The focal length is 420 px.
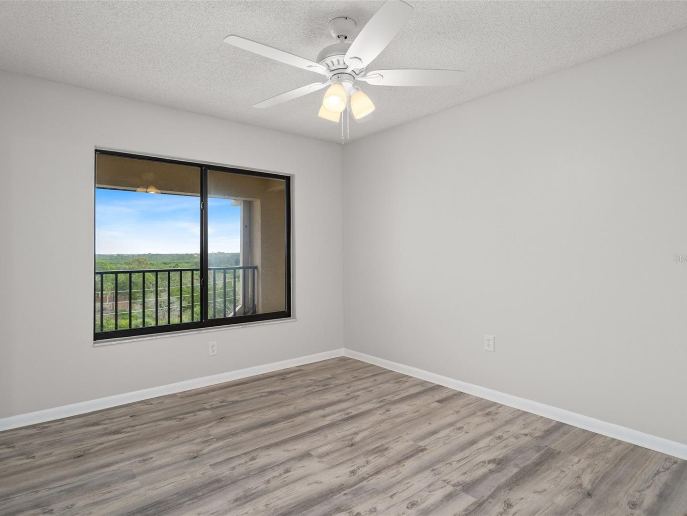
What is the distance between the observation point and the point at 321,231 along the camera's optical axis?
183 inches

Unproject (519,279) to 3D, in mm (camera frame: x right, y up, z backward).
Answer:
(1336, -160, -3250)

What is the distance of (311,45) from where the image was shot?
253cm

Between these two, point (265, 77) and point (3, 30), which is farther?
point (265, 77)

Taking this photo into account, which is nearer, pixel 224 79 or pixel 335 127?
pixel 224 79

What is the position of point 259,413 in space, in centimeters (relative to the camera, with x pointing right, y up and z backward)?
(-63, -115, -311)

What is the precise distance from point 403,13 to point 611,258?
208 centimetres

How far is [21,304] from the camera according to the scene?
2865 mm

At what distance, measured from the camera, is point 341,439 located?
2.69 metres

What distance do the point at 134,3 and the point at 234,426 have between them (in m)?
2.59

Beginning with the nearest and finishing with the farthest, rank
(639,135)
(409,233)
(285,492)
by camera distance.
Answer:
(285,492) < (639,135) < (409,233)

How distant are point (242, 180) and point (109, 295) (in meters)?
1.69

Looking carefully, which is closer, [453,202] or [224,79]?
[224,79]

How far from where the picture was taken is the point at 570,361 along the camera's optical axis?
117 inches

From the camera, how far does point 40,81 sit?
2.94 metres

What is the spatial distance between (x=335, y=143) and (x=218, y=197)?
1.52m

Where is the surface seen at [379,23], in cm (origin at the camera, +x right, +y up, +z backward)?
(15, 97, -174)

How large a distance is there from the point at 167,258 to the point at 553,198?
10.9 feet

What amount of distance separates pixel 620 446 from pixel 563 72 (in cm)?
245

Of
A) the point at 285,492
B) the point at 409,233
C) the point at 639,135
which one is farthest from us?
the point at 409,233

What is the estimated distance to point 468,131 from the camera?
3.57 metres

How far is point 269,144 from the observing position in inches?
166

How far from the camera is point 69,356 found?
305 centimetres
